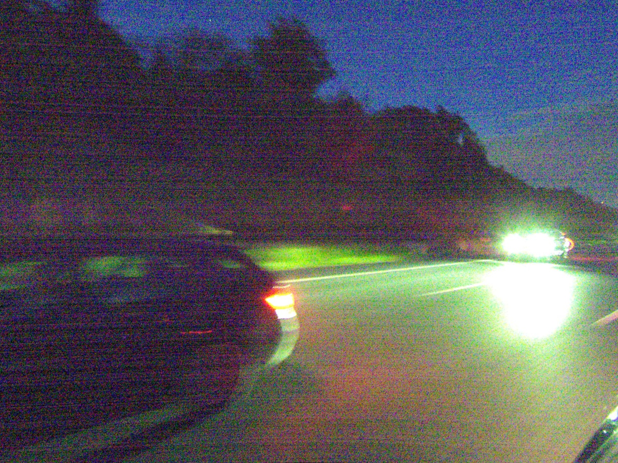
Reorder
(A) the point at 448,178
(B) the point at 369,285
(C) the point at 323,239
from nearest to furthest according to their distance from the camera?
1. (B) the point at 369,285
2. (C) the point at 323,239
3. (A) the point at 448,178

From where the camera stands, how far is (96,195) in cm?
1622

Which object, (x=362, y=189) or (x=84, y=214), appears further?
(x=362, y=189)

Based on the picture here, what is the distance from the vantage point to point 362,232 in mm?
24283

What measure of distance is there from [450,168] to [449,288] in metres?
51.8

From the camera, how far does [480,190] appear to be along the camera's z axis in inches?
1919

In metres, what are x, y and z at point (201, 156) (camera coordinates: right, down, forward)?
(-6.81, -4.60, 24.46)

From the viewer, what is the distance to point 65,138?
1706cm

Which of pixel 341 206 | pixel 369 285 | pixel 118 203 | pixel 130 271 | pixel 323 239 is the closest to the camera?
pixel 130 271

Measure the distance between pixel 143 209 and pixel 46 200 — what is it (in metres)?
3.45

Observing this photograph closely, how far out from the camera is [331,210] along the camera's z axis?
24127 millimetres

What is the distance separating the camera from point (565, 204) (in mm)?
75083

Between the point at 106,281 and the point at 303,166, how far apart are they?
90.6 feet

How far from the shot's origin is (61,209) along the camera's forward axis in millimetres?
14816

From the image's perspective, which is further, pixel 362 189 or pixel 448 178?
pixel 448 178

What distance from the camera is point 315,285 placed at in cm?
1043

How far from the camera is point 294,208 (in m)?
22.7

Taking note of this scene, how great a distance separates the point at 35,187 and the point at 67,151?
2.13 m

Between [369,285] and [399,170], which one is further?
[399,170]

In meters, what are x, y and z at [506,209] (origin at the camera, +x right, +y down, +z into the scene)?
(23.50, -2.49, 45.42)

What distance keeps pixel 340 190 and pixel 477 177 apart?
30233mm

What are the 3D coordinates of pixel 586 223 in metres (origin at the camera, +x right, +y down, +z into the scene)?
(47.00, -1.37, 64.39)

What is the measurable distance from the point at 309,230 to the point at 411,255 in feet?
18.5
